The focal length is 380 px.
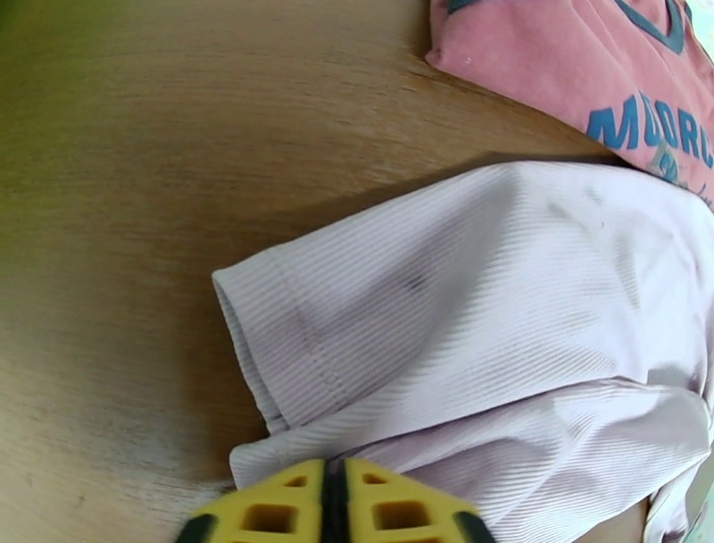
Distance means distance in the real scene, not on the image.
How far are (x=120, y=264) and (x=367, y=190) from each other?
0.072 meters

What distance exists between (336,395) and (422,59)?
10.6 cm

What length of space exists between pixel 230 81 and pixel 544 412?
0.464 feet

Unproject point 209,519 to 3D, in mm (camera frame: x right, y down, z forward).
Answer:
(-24, 44, 56)

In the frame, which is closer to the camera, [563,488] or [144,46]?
[144,46]

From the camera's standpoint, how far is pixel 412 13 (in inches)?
4.04

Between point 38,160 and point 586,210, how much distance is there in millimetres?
191

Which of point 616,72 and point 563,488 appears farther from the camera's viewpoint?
point 563,488

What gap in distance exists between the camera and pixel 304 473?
0.077m

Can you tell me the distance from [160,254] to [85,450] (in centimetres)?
7.0

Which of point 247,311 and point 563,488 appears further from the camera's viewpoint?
point 563,488

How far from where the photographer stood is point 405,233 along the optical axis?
4.01 inches

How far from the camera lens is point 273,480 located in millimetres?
74

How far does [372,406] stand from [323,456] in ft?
0.062

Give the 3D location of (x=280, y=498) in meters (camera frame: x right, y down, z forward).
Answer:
(-0.012, 0.044, 0.066)

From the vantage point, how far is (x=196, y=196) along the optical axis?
93 mm

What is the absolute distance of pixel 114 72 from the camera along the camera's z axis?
0.084 m

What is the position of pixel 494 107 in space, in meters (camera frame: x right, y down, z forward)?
(0.054, -0.060, 0.111)

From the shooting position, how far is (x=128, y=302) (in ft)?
0.298

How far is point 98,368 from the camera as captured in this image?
89 mm

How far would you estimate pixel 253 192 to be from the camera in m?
0.097
